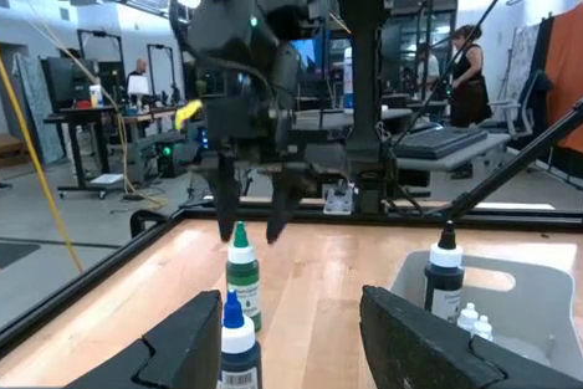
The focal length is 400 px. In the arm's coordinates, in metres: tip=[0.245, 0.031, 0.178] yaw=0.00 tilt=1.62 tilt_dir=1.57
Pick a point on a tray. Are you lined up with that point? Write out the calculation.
Tray: pixel (546, 298)
Where the gripper would land if lowered straight down: below the picture
Gap right in the picture ≈ 0.256 m
Gap up in the picture ≈ 0.234 m
Picture right, in the arm's axes = (cos(yaw), sin(yaw)) = (cos(0.00), sin(0.00)) = (1.000, 0.000)
Picture up, in the arm's axes = (-sin(yaw), cos(yaw)) = (0.000, 1.000)
Move = gap right × picture right + gap up × picture up = 0.256 × (1.000, 0.000) + 0.234 × (0.000, 1.000) = (0.256, 0.234) m
Target = tip + move = (0.245, 0.031) + (0.256, 0.234) = (0.501, 0.265) m
Distance to move = √(0.256² + 0.234²) = 0.347 m
Lined up (within 0.02 m)? 0.347 ≥ 0.02, so no
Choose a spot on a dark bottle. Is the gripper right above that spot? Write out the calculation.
Dark bottle: pixel (446, 280)
Where the gripper would land if lowered straight down: below the picture
Gap right in the picture ≈ 0.145 m
Gap up in the picture ≈ 0.201 m
Picture right, in the arm's axes = (cos(yaw), sin(yaw)) = (cos(0.00), sin(0.00)) = (1.000, 0.000)
Picture up, in the arm's axes = (-sin(yaw), cos(yaw)) = (0.000, 1.000)
Move = gap right × picture right + gap up × picture up = 0.145 × (1.000, 0.000) + 0.201 × (0.000, 1.000) = (0.145, 0.201) m
Target = tip + move = (0.245, 0.031) + (0.145, 0.201) = (0.390, 0.232) m
Distance to move = √(0.145² + 0.201²) = 0.248 m
Lined up (within 0.02 m)? 0.248 ≥ 0.02, so no
